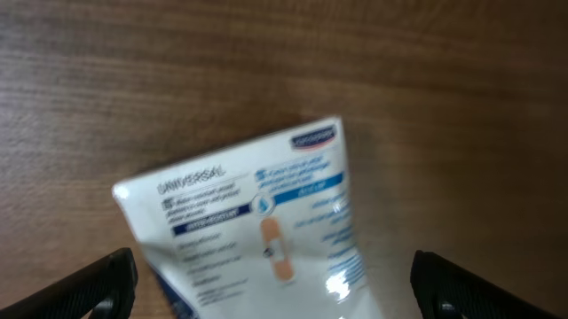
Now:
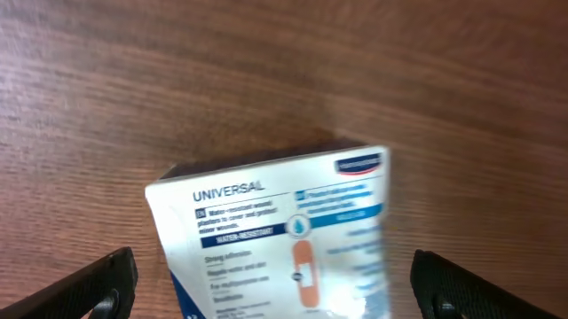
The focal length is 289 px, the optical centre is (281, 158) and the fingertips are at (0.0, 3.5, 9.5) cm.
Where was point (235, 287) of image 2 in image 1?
[210, 270]
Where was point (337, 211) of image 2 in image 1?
[298, 185]
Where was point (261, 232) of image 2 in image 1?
[227, 215]
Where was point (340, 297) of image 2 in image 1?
[313, 267]
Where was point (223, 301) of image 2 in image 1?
[201, 285]
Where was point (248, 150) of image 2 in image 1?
[217, 141]
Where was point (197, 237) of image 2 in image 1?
[168, 227]
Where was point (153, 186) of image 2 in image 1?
[119, 184]
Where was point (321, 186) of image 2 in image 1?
[279, 163]
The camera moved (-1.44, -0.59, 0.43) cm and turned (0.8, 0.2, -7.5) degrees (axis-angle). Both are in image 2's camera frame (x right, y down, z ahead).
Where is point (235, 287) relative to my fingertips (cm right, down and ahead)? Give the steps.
In image 1: (210, 270)
Lens distortion: small
With the camera's turn undone = (210, 270) rotated by (-0.8, -0.2, 7.5) degrees = (194, 264)
Parallax in x = 194 − 235 = -41 px
Pixels from centre = 194 − 281 = -87 px
Depth = (focal length × move right − pixels from centre × move ahead) ÷ parallax = (289 × (-1.44) − (-87) × 0.43) ÷ (-41) = (-416.16 − (-37.41)) ÷ (-41) = -378.75 ÷ (-41) = 9.2 cm
Right of the camera = (x − centre x) × depth ÷ focal length = (235 − 281) × 9.2 ÷ 289 = -1.5 cm
Down from the camera = (y − centre y) × depth ÷ focal length = (287 − 158) × 9.2 ÷ 289 = 4.1 cm
Offset = (right, down, depth) − fingertips = (-1.5, 4.1, 9.2) − (0.0, 3.5, 9.5) = (-1.5, 0.6, -0.3) cm
If I closed now, would that point be between the fingertips? yes
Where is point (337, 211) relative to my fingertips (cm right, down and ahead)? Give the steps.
In image 1: (298, 185)
Lens distortion: small
With the camera's turn undone = (298, 185) rotated by (-0.8, -0.2, 7.5) degrees = (293, 191)
Parallax in x = 293 − 337 = -44 px
Pixels from centre = 293 − 281 = 12 px
Depth = (focal length × move right − pixels from centre × move ahead) ÷ parallax = (289 × (-1.44) − 12 × 0.43) ÷ (-44) = (-416.16 − 5.16) ÷ (-44) = -421.32 ÷ (-44) = 9.6 cm
Right of the camera = (x − centre x) × depth ÷ focal length = (337 − 281) × 9.6 ÷ 289 = 1.9 cm
Down from the camera = (y − centre y) × depth ÷ focal length = (211 − 158) × 9.6 ÷ 289 = 1.8 cm
Offset = (right, down, depth) − fingertips = (1.9, 1.8, 9.6) − (0.0, 3.5, 9.5) = (1.9, -1.7, 0.1) cm
If I closed now, would that point be between the fingertips? maybe
